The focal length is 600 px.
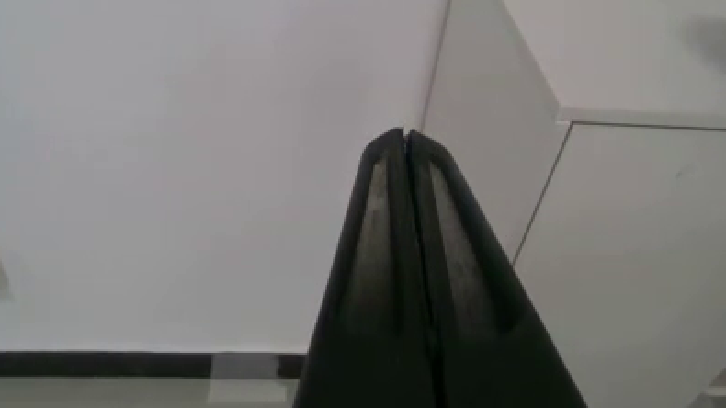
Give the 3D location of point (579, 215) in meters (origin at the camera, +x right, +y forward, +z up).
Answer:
(0.125, 0.348, -0.007)

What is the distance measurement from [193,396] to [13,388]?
0.811ft

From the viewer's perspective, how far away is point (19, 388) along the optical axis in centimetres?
83.8

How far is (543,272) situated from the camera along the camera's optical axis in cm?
38.2

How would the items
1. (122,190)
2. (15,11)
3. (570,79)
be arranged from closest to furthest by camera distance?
1. (570,79)
2. (15,11)
3. (122,190)

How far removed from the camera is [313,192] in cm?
66.1

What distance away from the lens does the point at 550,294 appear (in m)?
0.401

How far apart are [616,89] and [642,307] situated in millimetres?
188

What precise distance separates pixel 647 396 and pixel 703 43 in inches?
12.43

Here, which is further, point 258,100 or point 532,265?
point 258,100

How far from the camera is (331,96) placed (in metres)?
0.578

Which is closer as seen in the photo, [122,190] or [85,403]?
[122,190]

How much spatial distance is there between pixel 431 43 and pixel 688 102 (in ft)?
0.906

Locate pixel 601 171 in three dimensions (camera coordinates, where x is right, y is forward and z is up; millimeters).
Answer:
(128, 324, 18)

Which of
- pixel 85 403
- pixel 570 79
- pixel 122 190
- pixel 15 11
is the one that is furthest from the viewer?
pixel 85 403

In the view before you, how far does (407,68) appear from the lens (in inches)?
22.20

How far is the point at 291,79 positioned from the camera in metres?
0.563

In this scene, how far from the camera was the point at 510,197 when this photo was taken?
0.371 m

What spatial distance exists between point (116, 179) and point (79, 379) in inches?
15.17

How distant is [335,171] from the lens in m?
0.642

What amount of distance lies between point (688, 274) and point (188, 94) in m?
0.442

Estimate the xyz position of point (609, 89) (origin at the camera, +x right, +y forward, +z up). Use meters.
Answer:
(0.128, 0.310, 0.060)

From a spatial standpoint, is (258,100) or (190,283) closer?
(258,100)
